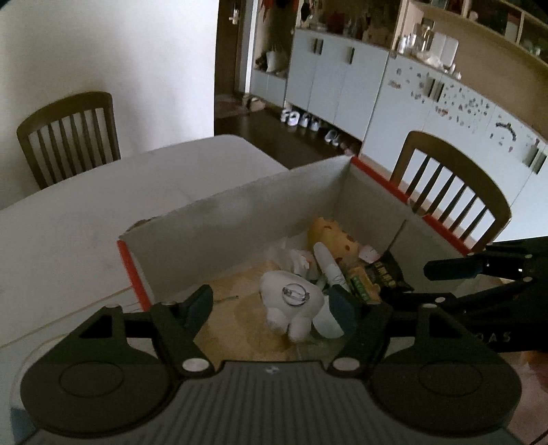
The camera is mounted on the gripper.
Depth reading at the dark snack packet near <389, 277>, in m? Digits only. 0.241
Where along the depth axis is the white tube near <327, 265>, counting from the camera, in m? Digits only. 0.254
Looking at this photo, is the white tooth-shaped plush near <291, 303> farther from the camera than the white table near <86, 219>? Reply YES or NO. NO
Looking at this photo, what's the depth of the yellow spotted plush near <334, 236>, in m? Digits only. 0.281
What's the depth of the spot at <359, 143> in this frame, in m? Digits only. 2.040
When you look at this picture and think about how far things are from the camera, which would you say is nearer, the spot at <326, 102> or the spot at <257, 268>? spot at <257, 268>
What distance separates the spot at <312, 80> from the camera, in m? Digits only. 2.010
